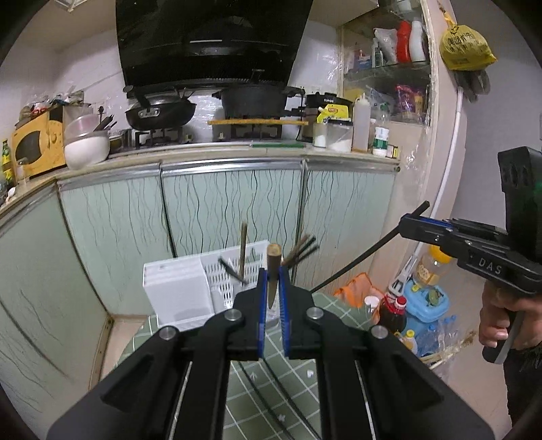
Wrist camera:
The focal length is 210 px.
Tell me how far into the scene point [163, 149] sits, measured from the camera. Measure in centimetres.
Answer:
59.7 cm.
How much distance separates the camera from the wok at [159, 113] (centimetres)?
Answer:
60.9 cm.
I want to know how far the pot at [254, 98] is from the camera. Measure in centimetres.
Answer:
71.1 cm.
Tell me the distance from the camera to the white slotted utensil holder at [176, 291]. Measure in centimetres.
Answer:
29.4 cm.
